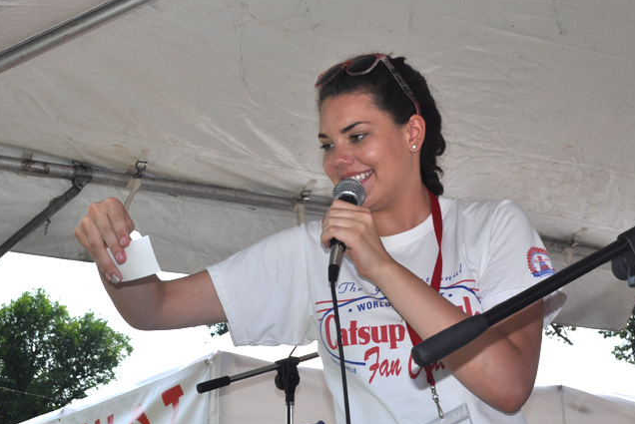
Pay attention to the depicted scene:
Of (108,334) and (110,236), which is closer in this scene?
(110,236)

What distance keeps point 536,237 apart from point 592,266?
28.5 inches

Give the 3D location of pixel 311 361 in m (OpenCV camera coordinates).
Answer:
(-0.03, 0.72, 3.28)

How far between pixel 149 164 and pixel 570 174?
1.86m

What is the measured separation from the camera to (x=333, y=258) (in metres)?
1.29

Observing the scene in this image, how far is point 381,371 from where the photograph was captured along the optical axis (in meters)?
1.50

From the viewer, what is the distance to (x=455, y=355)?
1.35 meters

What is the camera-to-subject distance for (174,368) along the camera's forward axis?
3155 mm

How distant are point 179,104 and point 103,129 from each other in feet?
1.06

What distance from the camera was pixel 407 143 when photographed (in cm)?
179

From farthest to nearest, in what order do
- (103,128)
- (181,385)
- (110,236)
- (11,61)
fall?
1. (181,385)
2. (103,128)
3. (11,61)
4. (110,236)

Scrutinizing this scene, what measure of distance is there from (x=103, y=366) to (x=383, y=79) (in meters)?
16.0

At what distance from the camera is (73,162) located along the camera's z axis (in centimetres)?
278

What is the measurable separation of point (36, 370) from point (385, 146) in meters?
15.5

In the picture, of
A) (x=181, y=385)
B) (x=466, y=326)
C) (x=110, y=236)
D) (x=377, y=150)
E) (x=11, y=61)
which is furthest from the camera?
(x=181, y=385)

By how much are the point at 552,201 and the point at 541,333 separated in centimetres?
192

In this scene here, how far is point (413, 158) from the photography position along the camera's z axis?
182cm

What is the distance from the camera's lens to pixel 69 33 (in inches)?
80.2

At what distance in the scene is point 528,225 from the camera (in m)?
1.58

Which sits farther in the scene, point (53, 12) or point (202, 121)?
point (202, 121)

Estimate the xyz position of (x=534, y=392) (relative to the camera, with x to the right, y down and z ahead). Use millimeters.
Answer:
(1137, 946, 3547)

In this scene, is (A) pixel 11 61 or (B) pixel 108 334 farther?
(B) pixel 108 334

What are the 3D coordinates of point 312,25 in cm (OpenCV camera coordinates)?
(-2, -64, 231)
